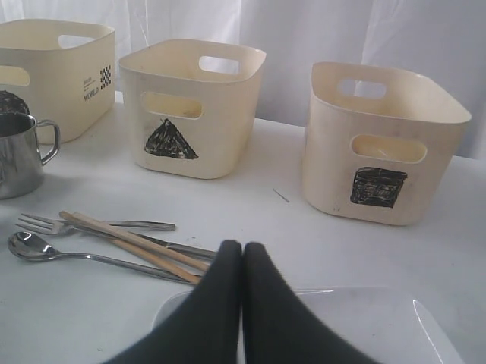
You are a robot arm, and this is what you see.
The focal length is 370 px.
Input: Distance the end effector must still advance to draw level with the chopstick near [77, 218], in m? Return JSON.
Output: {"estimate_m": 0.269}
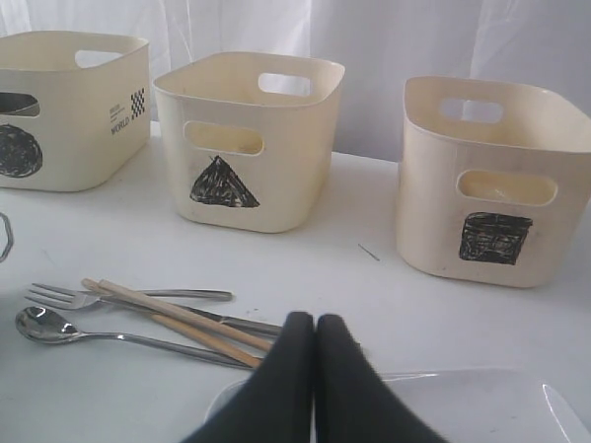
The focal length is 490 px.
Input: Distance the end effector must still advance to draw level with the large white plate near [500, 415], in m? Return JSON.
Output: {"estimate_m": 0.160}
